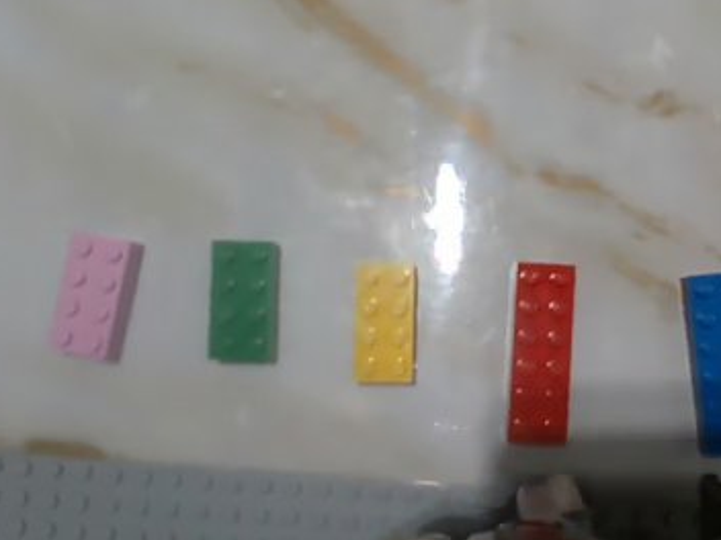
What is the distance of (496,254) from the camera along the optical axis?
0.25 metres

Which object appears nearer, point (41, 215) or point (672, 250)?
point (672, 250)

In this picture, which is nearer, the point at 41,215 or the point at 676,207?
the point at 676,207

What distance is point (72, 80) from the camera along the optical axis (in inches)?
10.71

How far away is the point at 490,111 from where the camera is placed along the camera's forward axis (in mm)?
258

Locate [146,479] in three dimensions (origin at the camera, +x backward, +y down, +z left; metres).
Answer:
(-0.257, 0.056, 0.057)

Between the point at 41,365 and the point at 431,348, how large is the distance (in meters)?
0.11

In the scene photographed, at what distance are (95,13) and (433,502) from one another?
165 mm

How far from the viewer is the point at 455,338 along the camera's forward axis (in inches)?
9.99

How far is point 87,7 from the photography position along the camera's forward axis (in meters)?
0.27

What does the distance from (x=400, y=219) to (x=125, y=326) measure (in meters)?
0.08

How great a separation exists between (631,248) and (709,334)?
3.2 centimetres

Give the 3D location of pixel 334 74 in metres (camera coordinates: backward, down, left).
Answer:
(-0.264, -0.055, 0.007)

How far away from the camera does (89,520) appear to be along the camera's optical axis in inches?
10.23

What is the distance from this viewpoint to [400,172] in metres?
0.26

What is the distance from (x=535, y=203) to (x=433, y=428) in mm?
68

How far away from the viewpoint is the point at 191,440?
0.26m

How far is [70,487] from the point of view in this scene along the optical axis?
10.28 inches

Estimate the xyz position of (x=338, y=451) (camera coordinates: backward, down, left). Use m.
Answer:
(-0.255, 0.050, 0.006)

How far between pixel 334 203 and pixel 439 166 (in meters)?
0.03
